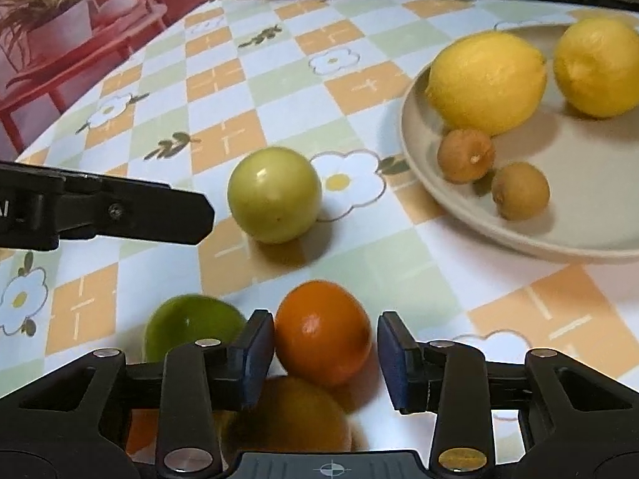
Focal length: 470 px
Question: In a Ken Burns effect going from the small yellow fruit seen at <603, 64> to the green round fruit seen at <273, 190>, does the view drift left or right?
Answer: left

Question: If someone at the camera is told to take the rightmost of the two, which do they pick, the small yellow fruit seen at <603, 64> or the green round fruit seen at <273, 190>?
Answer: the small yellow fruit

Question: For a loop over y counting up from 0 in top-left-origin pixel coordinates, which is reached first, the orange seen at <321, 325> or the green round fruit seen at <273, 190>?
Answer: the green round fruit

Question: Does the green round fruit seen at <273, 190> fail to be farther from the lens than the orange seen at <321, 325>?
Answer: no

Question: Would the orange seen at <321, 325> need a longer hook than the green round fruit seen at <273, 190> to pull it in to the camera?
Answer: no

